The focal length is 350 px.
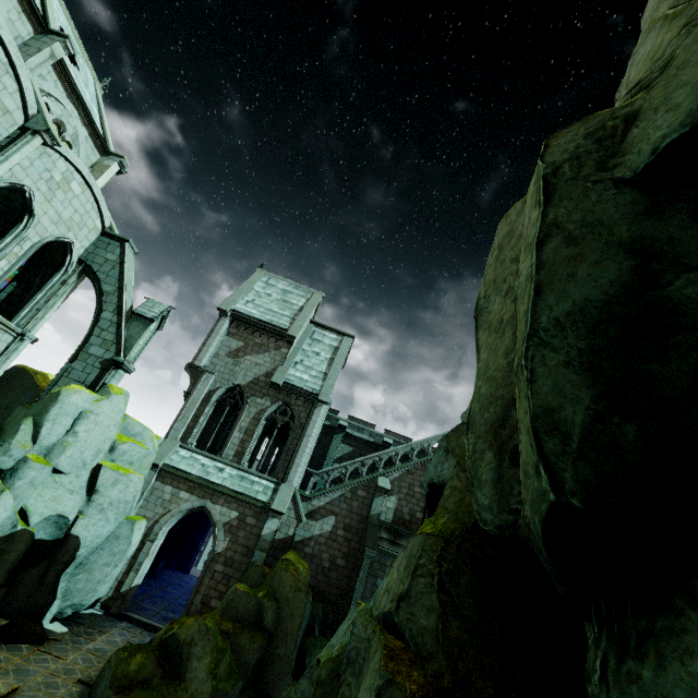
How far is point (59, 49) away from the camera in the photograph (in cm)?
1534

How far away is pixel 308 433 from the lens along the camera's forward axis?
20.4 meters

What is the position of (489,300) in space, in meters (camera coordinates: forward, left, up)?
(5.81, -2.33, 0.81)

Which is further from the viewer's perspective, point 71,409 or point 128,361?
point 128,361

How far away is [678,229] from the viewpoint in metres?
2.85

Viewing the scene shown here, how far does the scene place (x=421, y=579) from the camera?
4.95 meters

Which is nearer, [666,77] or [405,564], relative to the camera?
[666,77]

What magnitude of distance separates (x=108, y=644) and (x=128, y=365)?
35.0 ft

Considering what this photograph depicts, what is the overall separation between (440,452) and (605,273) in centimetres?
539

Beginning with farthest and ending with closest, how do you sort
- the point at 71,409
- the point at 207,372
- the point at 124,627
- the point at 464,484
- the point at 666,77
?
the point at 207,372, the point at 124,627, the point at 71,409, the point at 464,484, the point at 666,77

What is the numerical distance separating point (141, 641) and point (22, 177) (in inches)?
748

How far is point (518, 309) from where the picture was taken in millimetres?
3787

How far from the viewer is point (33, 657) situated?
35.7 feet

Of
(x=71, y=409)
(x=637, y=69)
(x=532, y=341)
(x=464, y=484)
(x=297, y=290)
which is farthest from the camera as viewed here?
(x=297, y=290)

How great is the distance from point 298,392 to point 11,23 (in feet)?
67.4

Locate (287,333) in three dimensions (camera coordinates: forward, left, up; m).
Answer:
(22.45, 3.96, 1.02)

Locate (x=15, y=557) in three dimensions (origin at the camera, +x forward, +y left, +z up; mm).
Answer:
(11531, 11009, -6901)

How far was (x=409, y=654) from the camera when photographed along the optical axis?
4340 millimetres

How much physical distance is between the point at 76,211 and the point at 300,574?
19638 mm

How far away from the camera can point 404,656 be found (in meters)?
4.30

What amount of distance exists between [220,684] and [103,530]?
23.9 ft

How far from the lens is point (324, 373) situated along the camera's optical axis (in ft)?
75.6

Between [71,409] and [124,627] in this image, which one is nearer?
[71,409]
